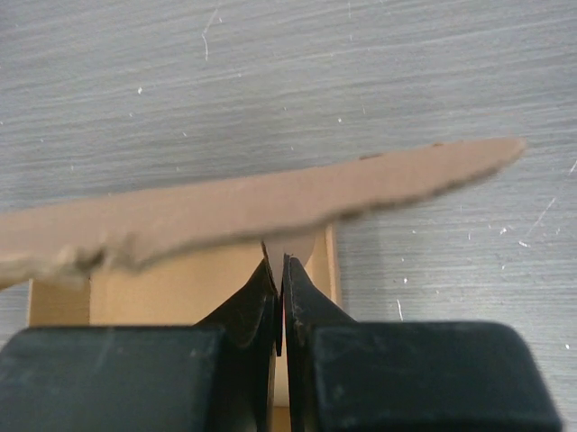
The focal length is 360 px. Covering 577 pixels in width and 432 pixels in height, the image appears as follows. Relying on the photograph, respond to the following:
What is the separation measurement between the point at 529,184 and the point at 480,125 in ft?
0.20

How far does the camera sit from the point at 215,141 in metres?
0.35

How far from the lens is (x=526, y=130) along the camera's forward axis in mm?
286

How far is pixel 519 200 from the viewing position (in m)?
0.28

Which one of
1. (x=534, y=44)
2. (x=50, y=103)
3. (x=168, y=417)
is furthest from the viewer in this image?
(x=50, y=103)

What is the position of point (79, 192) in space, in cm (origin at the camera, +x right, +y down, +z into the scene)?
(-21.9, -3.0, 37.7)

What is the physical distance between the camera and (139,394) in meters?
0.03

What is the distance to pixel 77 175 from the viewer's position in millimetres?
380

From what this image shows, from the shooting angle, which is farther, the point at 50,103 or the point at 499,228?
the point at 50,103

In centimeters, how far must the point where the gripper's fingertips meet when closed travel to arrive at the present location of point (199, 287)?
20.1

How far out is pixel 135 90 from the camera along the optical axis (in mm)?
375

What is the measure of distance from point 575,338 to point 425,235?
13.1 centimetres

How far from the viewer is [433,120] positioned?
0.996 feet

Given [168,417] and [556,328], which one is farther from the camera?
[556,328]

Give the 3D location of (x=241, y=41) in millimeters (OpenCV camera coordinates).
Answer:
(-43, -179, 353)

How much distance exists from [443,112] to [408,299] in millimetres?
162

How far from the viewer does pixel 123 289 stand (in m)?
0.34

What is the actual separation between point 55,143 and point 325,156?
0.989ft

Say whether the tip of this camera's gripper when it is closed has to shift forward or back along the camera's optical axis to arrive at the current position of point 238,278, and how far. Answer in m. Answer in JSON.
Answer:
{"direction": "forward", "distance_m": 0.174}

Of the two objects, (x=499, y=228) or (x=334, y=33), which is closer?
(x=499, y=228)

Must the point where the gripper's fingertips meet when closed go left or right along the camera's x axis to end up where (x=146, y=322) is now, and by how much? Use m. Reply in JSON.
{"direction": "left", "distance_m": 0.129}

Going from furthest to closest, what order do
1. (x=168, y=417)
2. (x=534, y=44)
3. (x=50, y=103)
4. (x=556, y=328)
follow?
(x=50, y=103), (x=534, y=44), (x=556, y=328), (x=168, y=417)

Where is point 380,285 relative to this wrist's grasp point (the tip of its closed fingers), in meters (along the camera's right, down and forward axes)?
(0.084, 0.038, 0.150)

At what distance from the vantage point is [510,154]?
0.933 ft

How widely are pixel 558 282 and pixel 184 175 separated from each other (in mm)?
334

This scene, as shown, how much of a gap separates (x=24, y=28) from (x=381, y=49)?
1.367 ft

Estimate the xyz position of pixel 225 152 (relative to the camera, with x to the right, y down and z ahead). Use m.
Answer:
(-0.056, -0.066, 0.344)
